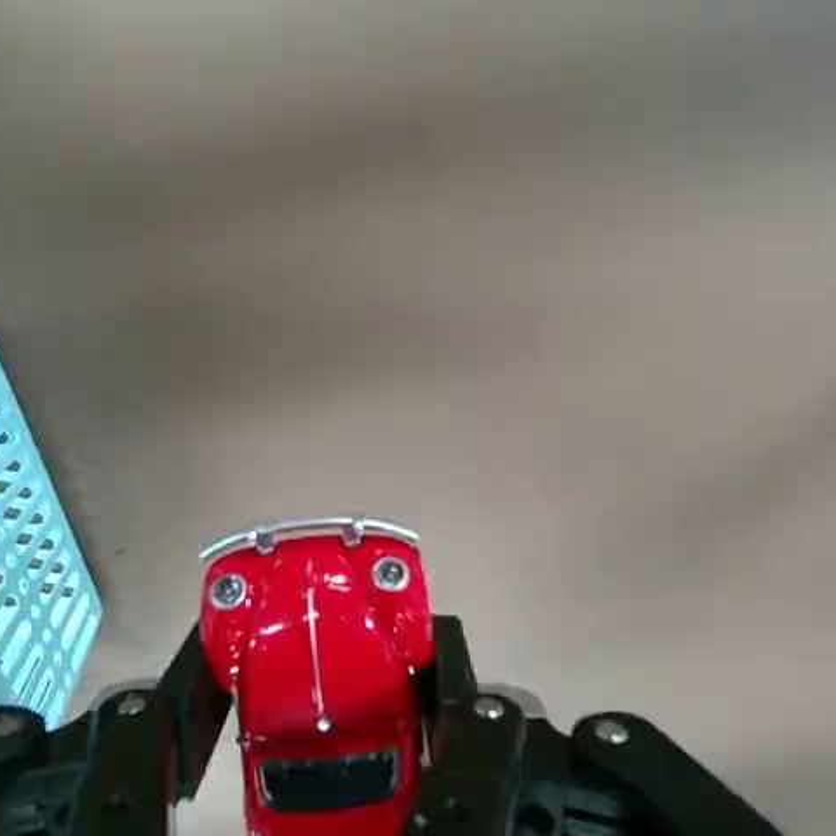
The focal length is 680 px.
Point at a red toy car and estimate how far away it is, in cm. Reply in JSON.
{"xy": [314, 613], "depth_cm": 12.3}
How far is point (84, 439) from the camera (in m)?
0.451
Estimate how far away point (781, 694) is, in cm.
54.5
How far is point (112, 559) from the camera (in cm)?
48.7
